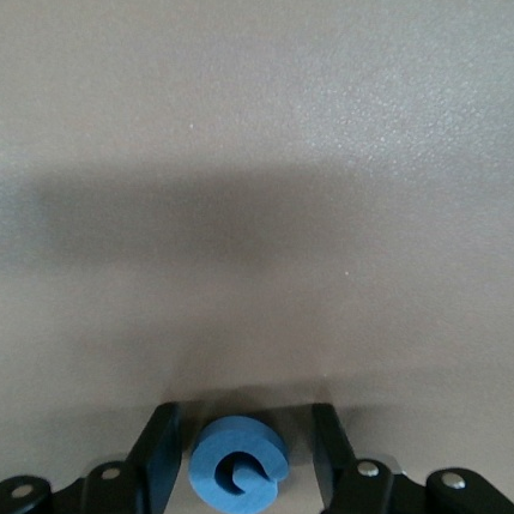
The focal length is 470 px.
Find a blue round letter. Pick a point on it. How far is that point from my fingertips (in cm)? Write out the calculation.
Where the fingertips would meet: pixel (245, 429), depth ≈ 16.4 cm
Blue round letter: pixel (240, 465), depth ≈ 15.0 cm
Forward = object depth - fingertip depth = 15.0 - 16.4 = -1.4 cm
Right of the fingertips ≈ -0.1 cm
Down from the fingertips ≈ 0.7 cm
Straight-line distance = sqrt(forward^2 + right^2 + down^2) = sqrt((-1.4)^2 + (-0.1)^2 + 0.7^2) = 1.6 cm
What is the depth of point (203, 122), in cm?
13.5
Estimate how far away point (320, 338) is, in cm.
14.7
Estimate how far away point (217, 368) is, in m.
0.150
